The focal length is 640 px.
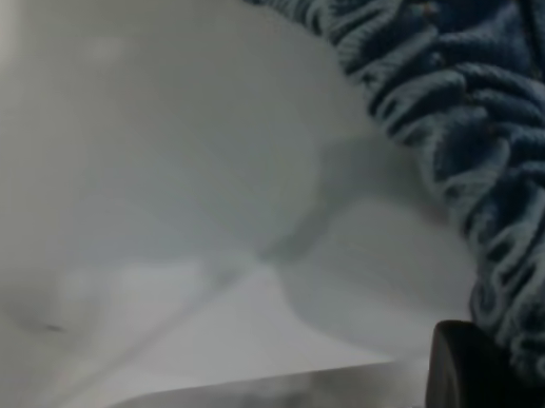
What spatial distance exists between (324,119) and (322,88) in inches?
0.46

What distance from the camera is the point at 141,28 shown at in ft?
0.671

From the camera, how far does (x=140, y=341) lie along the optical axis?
0.245 m

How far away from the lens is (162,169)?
8.78 inches

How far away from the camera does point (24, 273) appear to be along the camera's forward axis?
221mm

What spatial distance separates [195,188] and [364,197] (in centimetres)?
6.8

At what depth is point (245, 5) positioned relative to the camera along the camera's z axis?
0.695 feet

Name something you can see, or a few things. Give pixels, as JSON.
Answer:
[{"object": "waistband", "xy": [483, 155]}]

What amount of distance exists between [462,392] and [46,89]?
156 mm

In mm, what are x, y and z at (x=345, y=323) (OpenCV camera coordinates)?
(31, 51, 273)

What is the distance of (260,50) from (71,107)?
65 mm

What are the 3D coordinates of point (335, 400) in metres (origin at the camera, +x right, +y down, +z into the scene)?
(0.028, 0.087, 0.286)

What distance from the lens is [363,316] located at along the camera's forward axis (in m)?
0.274

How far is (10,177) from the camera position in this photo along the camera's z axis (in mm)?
207

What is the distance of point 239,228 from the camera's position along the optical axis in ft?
0.790
